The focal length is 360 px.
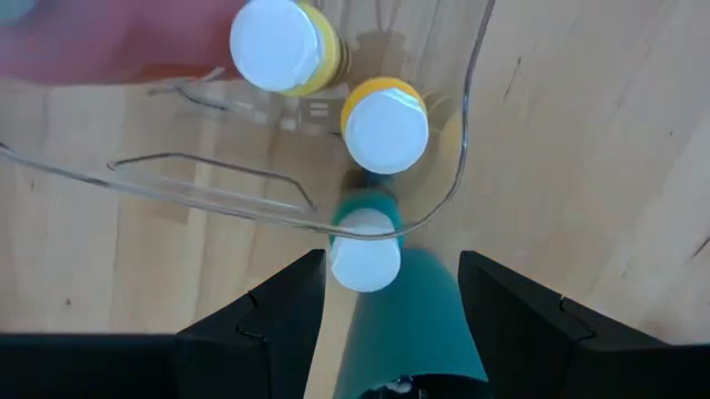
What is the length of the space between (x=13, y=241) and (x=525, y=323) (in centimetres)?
32.8

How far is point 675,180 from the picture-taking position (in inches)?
8.66

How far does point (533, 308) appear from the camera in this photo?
0.069 metres

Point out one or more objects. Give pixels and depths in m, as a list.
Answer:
- small white-capped green bottle (364, 258): 0.134 m

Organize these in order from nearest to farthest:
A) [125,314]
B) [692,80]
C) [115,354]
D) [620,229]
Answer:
1. [115,354]
2. [692,80]
3. [620,229]
4. [125,314]

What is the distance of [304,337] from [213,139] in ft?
0.570

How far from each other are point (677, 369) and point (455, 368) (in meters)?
0.098

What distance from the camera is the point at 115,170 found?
0.754 feet

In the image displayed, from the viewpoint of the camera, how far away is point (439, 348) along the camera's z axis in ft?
0.463

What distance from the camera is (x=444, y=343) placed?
14.5 centimetres

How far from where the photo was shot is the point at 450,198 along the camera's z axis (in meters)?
0.229

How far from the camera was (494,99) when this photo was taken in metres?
0.208

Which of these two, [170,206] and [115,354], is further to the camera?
[170,206]

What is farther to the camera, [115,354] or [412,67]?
[412,67]

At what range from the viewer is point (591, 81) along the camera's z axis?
0.203 m

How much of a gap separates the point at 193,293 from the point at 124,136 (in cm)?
11.6

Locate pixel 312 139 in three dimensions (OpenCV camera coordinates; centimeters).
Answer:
(-2.8, -3.9, 21.9)

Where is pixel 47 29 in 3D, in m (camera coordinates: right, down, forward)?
(-0.063, -0.035, 0.072)
